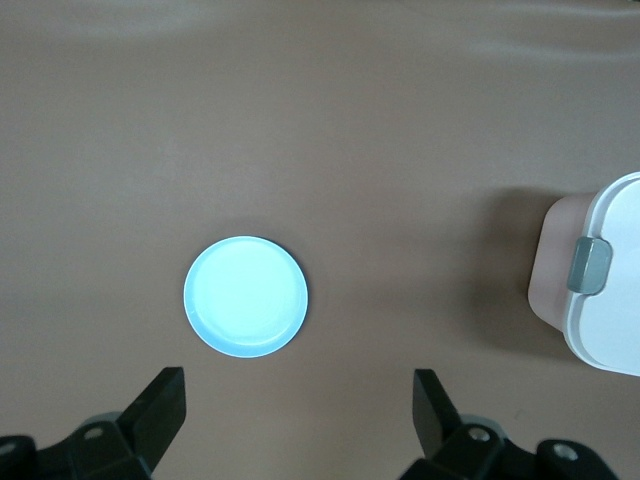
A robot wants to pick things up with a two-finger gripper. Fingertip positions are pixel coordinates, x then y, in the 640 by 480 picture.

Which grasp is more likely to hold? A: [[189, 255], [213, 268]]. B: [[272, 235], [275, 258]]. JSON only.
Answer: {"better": "A", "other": "slips"}

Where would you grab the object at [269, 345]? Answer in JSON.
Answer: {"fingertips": [[249, 334], [256, 362]]}

